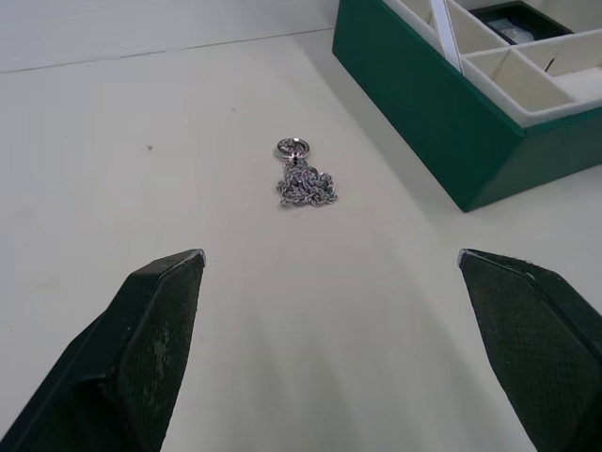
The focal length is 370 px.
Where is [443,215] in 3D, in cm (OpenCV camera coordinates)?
(7.9, -0.6, 20.4)

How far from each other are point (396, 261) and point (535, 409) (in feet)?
0.38

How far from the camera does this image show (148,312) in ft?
0.22

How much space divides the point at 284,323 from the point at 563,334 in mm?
116

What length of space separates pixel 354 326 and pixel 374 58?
0.558ft

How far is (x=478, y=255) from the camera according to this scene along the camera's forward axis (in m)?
0.09

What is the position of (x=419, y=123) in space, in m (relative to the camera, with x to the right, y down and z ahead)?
(0.070, -0.060, 0.216)

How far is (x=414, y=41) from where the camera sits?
201 millimetres

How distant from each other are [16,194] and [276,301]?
0.484 feet

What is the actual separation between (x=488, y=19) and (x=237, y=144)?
0.806ft

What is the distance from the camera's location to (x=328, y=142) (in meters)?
0.23

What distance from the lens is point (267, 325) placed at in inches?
6.43

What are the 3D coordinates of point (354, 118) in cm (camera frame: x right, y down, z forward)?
(3.6, -7.1, 24.5)

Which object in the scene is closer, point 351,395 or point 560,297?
point 560,297

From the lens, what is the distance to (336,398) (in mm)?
148

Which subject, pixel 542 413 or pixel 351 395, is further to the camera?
pixel 351 395

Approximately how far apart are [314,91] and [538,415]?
0.763ft

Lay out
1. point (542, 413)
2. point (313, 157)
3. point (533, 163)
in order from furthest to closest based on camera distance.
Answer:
point (313, 157), point (533, 163), point (542, 413)

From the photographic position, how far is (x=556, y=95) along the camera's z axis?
0.22 meters

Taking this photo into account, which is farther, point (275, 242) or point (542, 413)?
point (275, 242)

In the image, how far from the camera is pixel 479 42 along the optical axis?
0.26 meters

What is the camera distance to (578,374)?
0.198 ft

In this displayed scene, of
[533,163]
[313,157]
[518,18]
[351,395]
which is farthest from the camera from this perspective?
[518,18]
